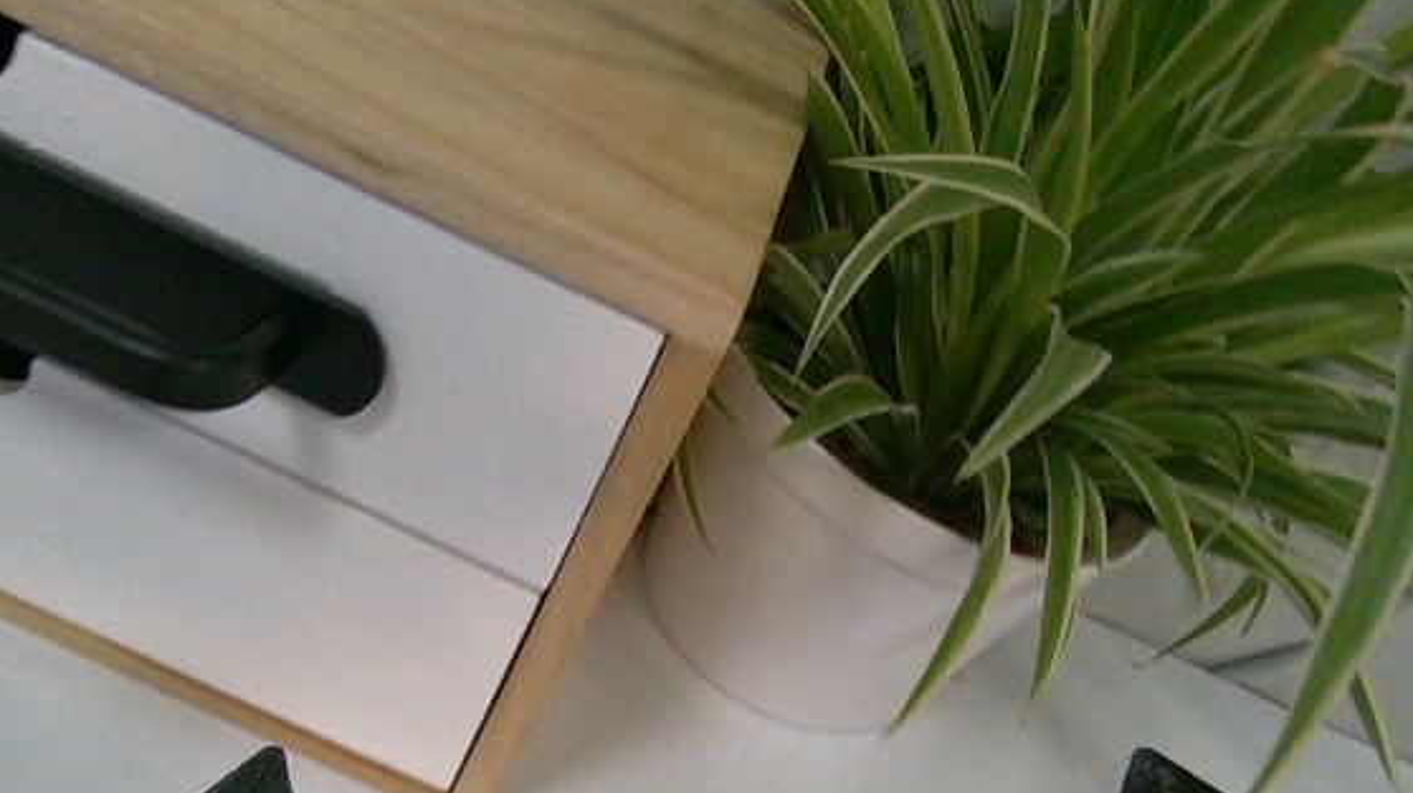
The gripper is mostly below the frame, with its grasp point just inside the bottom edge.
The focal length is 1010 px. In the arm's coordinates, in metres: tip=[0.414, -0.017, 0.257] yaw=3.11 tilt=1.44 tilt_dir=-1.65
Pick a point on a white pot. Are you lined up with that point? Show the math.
White pot: at (809, 589)
Where the gripper would land if lowered vertically: below the image
Offset right in the image ≈ 0.112 m
Offset up in the image ≈ 0.214 m
Image right, in the arm's axes = (cos(yaw), sin(yaw)) = (cos(3.11), sin(3.11)) = (-1.000, 0.032)
Image up, in the arm's axes = (-sin(yaw), cos(yaw)) = (-0.032, -1.000)
Move = offset right · image right + offset up · image up = 0.112 · (-1.000, 0.032) + 0.214 · (-0.032, -1.000) = (-0.119, -0.210) m
Target = tip + move = (0.414, -0.017) + (-0.119, -0.210) = (0.295, -0.227) m
Distance to move = √((-0.119)² + (-0.210)²) = 0.241 m
Lined up (within 0.02 m)? 0.241 ≥ 0.02, so no
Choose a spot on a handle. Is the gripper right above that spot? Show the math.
Handle: at (77, 272)
Where the gripper would land if lowered vertically: below the image
Offset right in the image ≈ -0.109 m
Offset up in the image ≈ 0.130 m
Image right, in the arm's axes = (cos(yaw), sin(yaw)) = (cos(3.11), sin(3.11)) = (-1.000, 0.032)
Image up, in the arm's axes = (-sin(yaw), cos(yaw)) = (-0.032, -1.000)
Move = offset right · image right + offset up · image up = -0.109 · (-1.000, 0.032) + 0.130 · (-0.032, -1.000) = (0.105, -0.133) m
Target = tip + move = (0.414, -0.017) + (0.105, -0.133) = (0.519, -0.150) m
Distance to move = √(0.105² + (-0.133)²) = 0.169 m
Lined up (within 0.02 m)? 0.169 ≥ 0.02, so no
